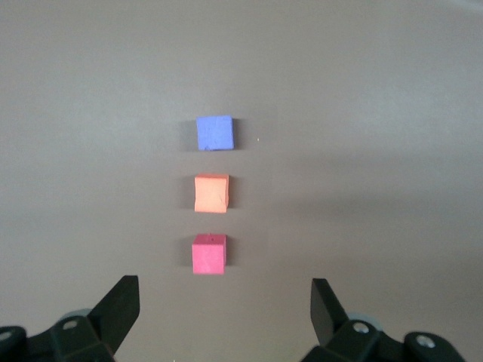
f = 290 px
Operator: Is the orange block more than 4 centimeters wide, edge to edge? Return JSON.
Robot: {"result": true}
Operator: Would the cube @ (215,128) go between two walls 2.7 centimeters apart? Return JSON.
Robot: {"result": false}
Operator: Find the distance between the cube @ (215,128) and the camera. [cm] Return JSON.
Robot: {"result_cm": 51.8}
